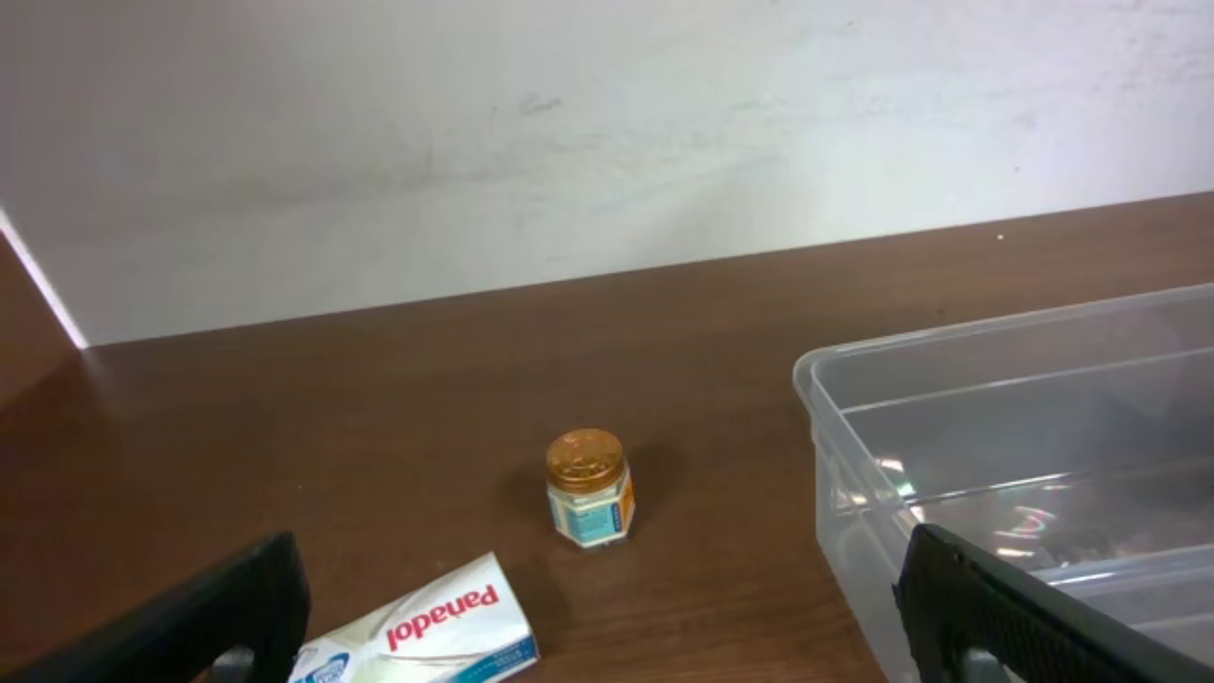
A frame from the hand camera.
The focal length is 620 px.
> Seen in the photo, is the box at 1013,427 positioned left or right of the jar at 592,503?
right
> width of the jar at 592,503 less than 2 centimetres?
no
